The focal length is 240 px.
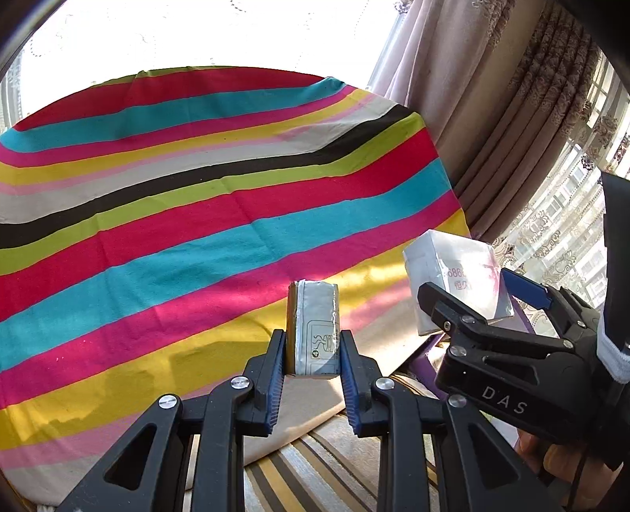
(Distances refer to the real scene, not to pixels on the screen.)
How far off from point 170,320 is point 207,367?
2.15 inches

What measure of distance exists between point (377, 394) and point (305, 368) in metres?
0.03

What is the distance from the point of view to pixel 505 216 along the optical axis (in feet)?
2.53

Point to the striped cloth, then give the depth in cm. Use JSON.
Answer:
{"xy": [196, 220], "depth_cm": 26.7}

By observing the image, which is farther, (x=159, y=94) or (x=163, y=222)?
(x=159, y=94)

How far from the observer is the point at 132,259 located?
20.8 centimetres

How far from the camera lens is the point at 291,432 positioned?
0.515 feet

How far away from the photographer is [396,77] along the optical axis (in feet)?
1.40

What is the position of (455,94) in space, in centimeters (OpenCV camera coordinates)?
(28.9, -33.8, 36.1)

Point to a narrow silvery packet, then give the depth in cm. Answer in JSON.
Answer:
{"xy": [315, 327], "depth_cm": 10.4}

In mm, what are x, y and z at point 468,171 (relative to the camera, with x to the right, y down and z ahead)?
(645, -366, 842)

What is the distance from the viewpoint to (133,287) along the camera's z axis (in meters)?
0.19

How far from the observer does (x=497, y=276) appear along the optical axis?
15.4 cm

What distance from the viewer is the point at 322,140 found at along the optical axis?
0.46m

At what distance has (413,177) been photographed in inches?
16.82

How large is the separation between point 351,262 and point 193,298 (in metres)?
0.18

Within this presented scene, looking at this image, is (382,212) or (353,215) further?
(382,212)

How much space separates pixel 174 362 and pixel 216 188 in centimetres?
23.8

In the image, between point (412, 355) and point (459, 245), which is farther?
point (412, 355)
